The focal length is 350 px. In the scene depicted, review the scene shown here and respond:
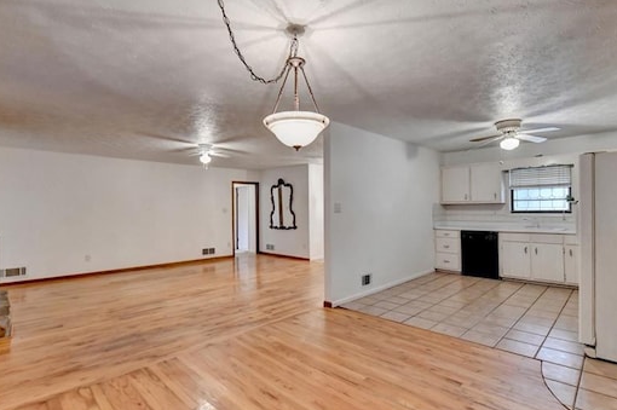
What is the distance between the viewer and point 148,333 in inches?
144

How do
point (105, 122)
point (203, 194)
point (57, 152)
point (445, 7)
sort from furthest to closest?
point (203, 194) → point (57, 152) → point (105, 122) → point (445, 7)

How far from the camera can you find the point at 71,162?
21.4ft

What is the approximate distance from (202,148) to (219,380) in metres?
4.18

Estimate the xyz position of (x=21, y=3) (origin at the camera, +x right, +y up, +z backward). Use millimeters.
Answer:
(-1530, 1076, -1764)

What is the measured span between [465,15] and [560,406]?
257 cm

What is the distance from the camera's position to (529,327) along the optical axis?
3.85m

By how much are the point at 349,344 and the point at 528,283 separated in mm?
3991

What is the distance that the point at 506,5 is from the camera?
1938mm

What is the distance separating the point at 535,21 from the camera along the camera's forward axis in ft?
6.95

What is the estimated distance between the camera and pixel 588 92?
348cm

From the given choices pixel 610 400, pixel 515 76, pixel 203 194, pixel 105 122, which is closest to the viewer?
pixel 610 400

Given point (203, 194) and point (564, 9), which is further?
point (203, 194)

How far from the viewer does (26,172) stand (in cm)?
600

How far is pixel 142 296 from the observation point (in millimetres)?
5141

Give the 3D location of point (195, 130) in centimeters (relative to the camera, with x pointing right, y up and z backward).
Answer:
(-158, 105, -476)

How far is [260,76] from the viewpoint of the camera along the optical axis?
287 centimetres

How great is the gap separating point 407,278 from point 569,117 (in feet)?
10.5

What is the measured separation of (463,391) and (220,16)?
296cm

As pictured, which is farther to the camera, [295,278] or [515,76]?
[295,278]

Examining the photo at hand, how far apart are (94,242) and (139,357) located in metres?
4.72

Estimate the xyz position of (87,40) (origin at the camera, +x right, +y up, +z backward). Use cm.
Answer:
(-145, 108, -219)

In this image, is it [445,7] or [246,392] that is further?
[246,392]
